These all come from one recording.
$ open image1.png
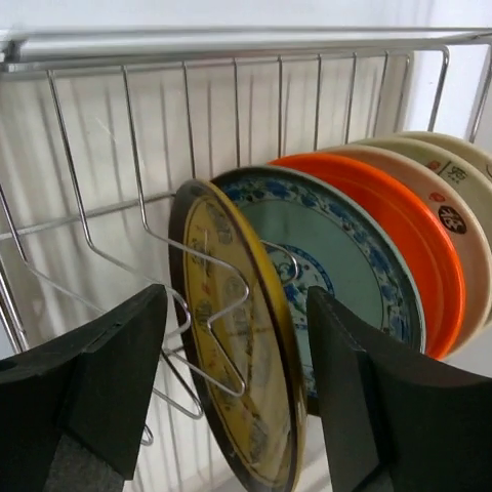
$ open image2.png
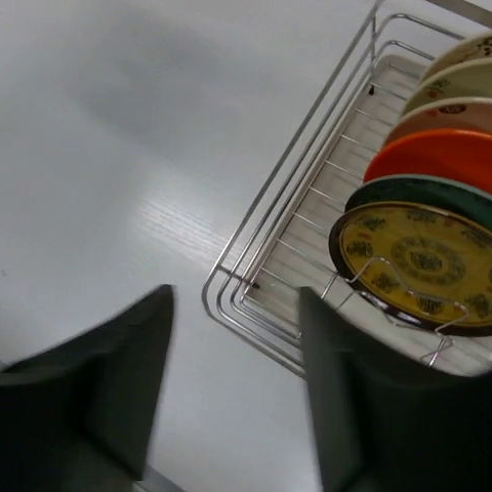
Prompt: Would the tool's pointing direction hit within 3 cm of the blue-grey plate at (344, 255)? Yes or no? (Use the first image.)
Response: no

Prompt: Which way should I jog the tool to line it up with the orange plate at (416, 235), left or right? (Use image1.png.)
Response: right

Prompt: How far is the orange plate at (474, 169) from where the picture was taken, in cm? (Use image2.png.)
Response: about 27.2 cm

